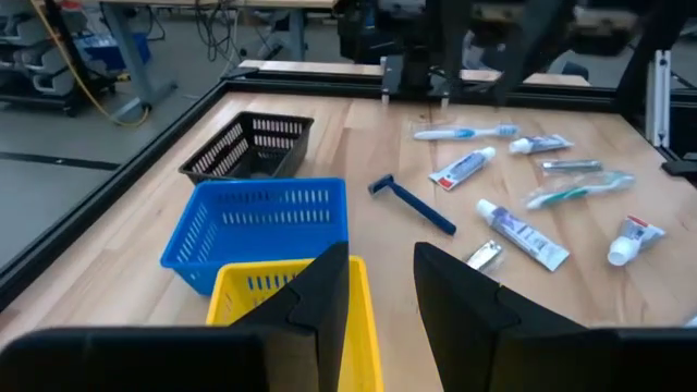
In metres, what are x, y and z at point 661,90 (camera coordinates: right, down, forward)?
(0.477, -0.166, 0.536)

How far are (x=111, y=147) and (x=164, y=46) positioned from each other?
2.011 m

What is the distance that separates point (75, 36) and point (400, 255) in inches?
124.86

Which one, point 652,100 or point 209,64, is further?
point 209,64

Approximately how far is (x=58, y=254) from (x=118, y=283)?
8.5cm

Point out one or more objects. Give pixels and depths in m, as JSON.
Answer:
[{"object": "dark blue razor", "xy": [413, 205], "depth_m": 0.405}, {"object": "yellow bin", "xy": [365, 317], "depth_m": 0.247}]

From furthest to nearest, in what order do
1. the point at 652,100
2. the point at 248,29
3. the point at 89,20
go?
the point at 248,29
the point at 89,20
the point at 652,100

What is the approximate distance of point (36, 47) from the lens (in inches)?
86.44

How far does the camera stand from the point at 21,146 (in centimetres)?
210.5

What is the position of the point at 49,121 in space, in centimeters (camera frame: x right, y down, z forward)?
(-203.5, -52.5, 235.0)

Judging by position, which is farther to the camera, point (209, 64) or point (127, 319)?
point (209, 64)

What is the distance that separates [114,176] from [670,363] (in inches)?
20.62

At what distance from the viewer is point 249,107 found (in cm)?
62.5

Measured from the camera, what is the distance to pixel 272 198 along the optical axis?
0.371m

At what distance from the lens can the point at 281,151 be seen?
50.5 cm

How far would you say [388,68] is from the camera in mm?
691

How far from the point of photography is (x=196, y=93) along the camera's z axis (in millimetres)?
2727

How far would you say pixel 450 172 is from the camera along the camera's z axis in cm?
45.8
